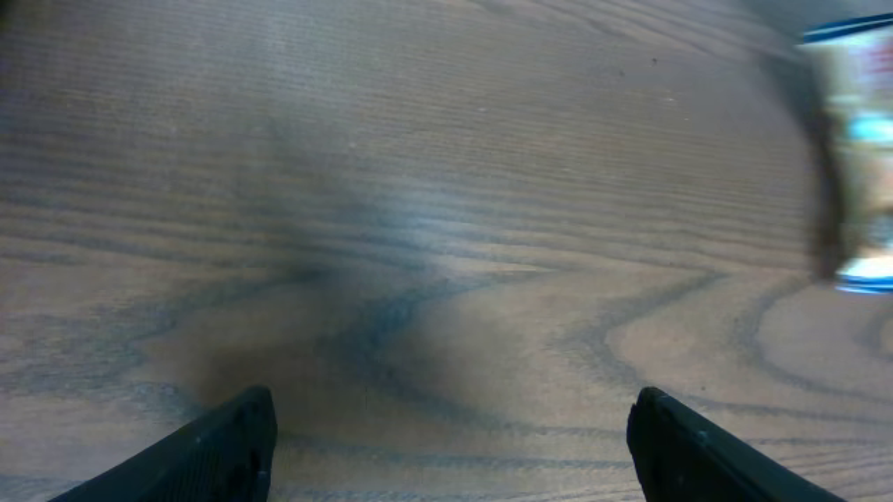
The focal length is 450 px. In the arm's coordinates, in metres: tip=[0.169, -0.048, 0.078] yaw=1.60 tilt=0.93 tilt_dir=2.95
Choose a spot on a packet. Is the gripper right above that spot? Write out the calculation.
Packet: at (847, 46)
Where the gripper would land: (379, 436)
Gap right in the picture ~ 0.308 m
Gap up in the picture ~ 0.261 m
Picture right, in the arm's axes = (cos(yaw), sin(yaw)) = (cos(1.60), sin(1.60)) = (-0.029, 1.000)
Picture up, in the arm's axes = (-sin(yaw), cos(yaw)) = (-1.000, -0.029)
Move = gap right * picture right + gap up * picture up = 0.308 * (-0.029, 1.000) + 0.261 * (-1.000, -0.029) = (-0.270, 0.300) m
Target = tip + move = (0.169, -0.048) + (-0.270, 0.300) = (-0.101, 0.252) m
Length of the move = sqrt((-0.270)**2 + 0.300**2) = 0.404 m
Lined up (within 0.02 m)? 0.404 >= 0.02, so no
